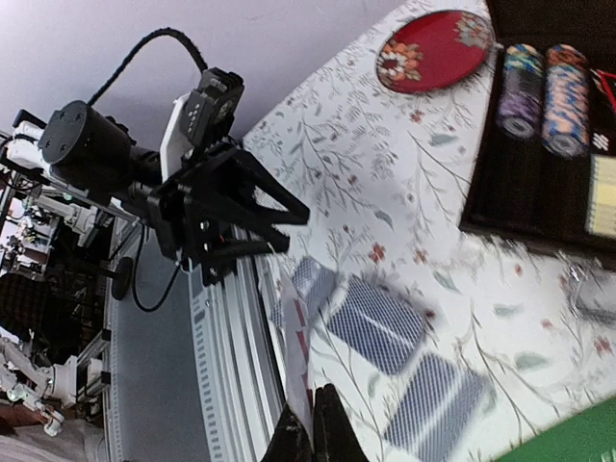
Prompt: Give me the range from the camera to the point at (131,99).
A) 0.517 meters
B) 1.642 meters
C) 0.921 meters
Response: A

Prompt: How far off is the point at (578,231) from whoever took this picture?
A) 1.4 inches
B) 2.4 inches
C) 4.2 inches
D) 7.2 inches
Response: D

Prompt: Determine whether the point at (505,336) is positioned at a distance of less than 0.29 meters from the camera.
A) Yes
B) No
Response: A

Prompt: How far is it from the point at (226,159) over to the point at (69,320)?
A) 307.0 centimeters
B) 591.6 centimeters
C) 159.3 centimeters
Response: A

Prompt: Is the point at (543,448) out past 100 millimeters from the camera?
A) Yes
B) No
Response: A

